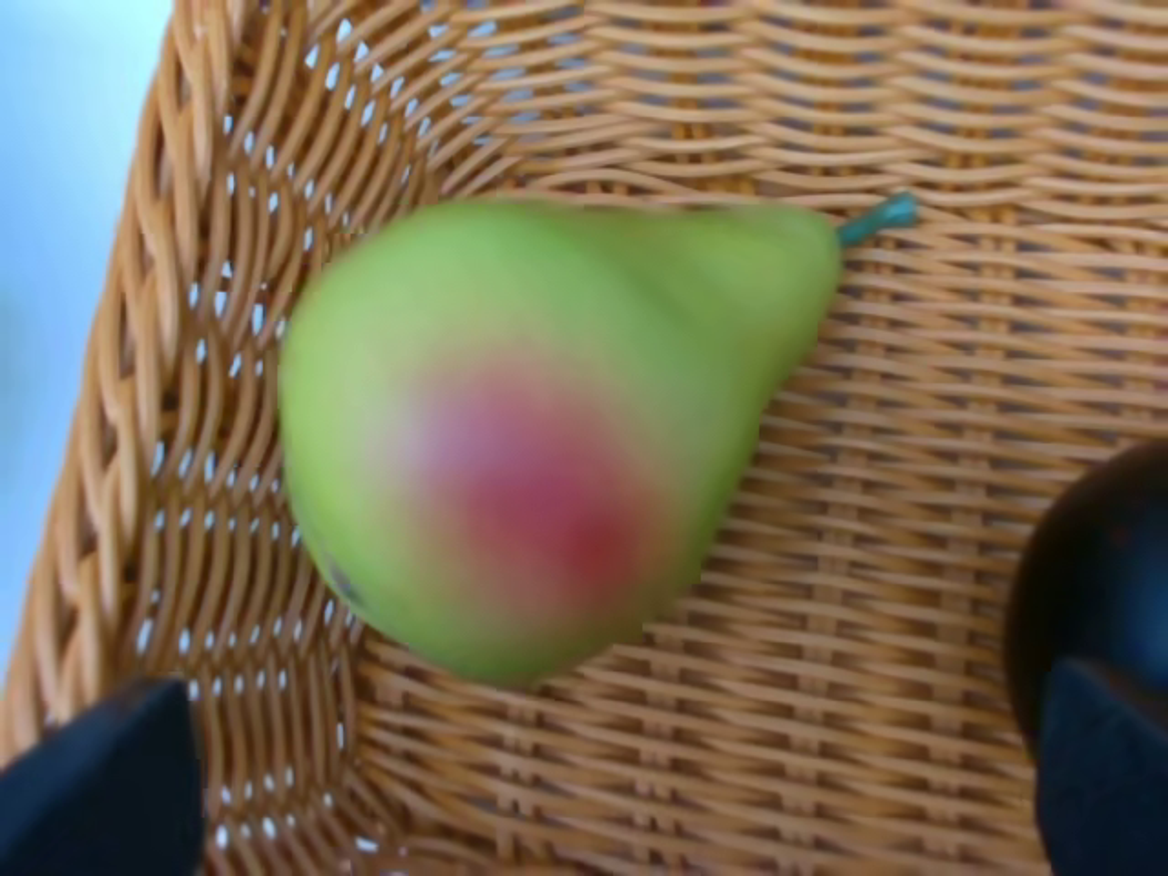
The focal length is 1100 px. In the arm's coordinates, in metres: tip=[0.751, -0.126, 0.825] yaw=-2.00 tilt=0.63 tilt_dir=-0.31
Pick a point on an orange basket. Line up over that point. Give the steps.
Orange basket: pixel (876, 694)
Going straight down, the gripper lands at: (644, 721)
Offset right in the picture: about 0.041 m
Offset up in the picture: about 0.004 m
Picture right, in the arm's axes = (cos(yaw), sin(yaw)) = (cos(-2.00), sin(-2.00)) = (-0.416, -0.909)
Picture up, in the arm's axes = (-sin(yaw), cos(yaw)) = (0.909, -0.416)
Move = offset right * picture right + offset up * picture up = 0.041 * (-0.416, -0.909) + 0.004 * (0.909, -0.416) = (-0.013, -0.039) m
New position = tip + move = (0.751, -0.126) + (-0.013, -0.039) = (0.738, -0.165) m
Length of the move = sqrt((-0.013)^2 + (-0.039)^2) = 0.041 m
Lined up to begin with (within 0.02 m)? 0.041 >= 0.02, so no
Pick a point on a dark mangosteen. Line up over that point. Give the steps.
Dark mangosteen: pixel (1095, 557)
Going straight down, the gripper lands at: (644, 721)
Offset right in the picture: about 0.063 m
Offset up in the picture: about 0.022 m
Picture right, in the arm's axes = (cos(yaw), sin(yaw)) = (cos(-2.00), sin(-2.00)) = (-0.416, -0.909)
Picture up, in the arm's axes = (-sin(yaw), cos(yaw)) = (0.909, -0.416)
Move = offset right * picture right + offset up * picture up = 0.063 * (-0.416, -0.909) + 0.022 * (0.909, -0.416) = (-0.006, -0.066) m
New position = tip + move = (0.751, -0.126) + (-0.006, -0.066) = (0.745, -0.192) m
Length of the move = sqrt((-0.006)^2 + (-0.066)^2) = 0.066 m
Lined up to begin with (within 0.02 m)? 0.066 >= 0.02, so no
